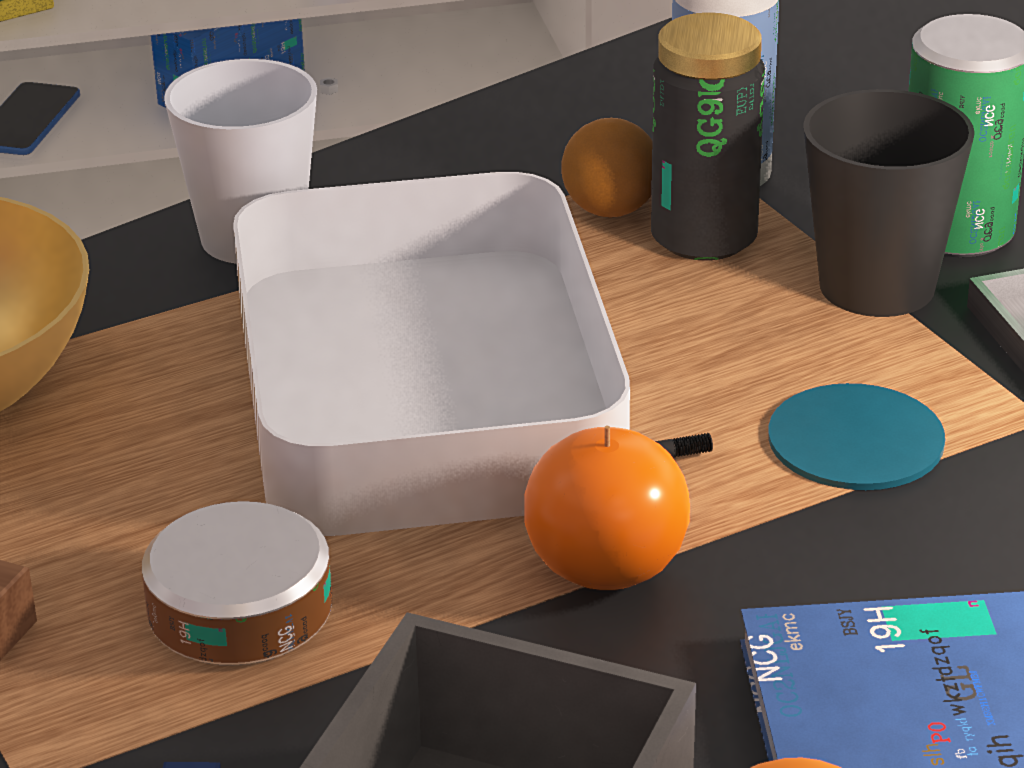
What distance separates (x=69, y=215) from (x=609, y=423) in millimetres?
1764

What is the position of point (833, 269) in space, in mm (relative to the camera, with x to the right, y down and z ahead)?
(173, -62, 1383)

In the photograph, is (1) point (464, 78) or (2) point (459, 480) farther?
(1) point (464, 78)

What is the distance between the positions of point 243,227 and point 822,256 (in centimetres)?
31.4

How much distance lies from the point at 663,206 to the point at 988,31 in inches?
7.92

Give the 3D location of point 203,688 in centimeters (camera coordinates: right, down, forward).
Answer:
(-13.7, 13.5, 114.1)

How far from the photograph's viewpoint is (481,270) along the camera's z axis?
1429 millimetres

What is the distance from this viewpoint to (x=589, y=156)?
1448 millimetres

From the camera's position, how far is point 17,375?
4.151ft

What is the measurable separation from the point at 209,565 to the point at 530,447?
0.167 metres

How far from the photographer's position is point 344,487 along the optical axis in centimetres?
121.8

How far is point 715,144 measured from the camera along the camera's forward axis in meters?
1.392

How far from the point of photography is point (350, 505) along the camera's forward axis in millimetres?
1224

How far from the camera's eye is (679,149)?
1.400 meters

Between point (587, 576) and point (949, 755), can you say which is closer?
point (949, 755)

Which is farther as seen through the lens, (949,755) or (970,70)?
(970,70)

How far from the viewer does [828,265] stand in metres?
1.385
